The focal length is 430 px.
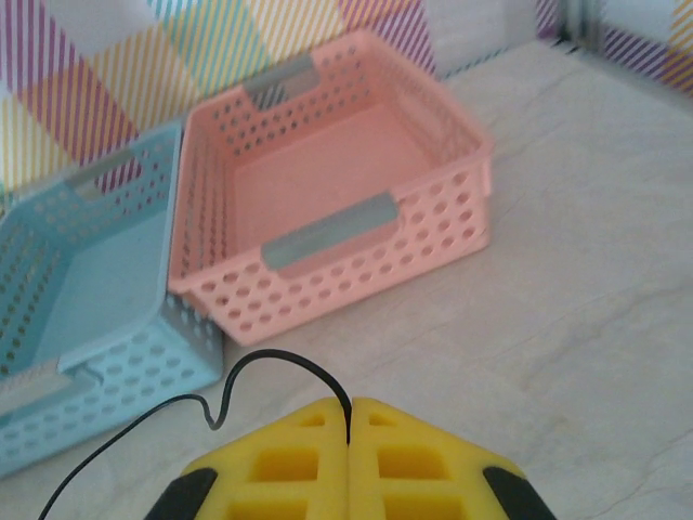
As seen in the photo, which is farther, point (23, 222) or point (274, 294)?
point (23, 222)

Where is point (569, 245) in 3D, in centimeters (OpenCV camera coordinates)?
(14.6, -1.0, 27.2)

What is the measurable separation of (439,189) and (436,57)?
33.0 centimetres

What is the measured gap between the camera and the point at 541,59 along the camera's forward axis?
0.44 metres

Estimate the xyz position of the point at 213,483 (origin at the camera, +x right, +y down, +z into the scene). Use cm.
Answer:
(-1.8, 3.2, 6.1)

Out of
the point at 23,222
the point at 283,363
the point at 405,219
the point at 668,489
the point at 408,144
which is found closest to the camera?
the point at 668,489

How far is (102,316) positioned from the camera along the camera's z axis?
394 mm

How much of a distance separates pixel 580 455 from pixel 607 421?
0.02 meters

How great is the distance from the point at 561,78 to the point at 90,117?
0.50m

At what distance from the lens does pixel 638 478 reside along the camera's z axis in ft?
0.59

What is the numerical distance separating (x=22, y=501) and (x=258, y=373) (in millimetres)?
180

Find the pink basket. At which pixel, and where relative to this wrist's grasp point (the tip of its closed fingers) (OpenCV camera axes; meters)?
[357,276], offset (0.009, -0.025, 0.187)

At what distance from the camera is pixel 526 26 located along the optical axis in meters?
0.50

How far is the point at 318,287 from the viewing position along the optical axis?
0.28m

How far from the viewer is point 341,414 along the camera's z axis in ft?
0.27

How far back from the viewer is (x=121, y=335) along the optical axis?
0.759ft

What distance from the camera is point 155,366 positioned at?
263 mm

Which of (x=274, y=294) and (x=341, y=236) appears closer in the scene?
(x=341, y=236)
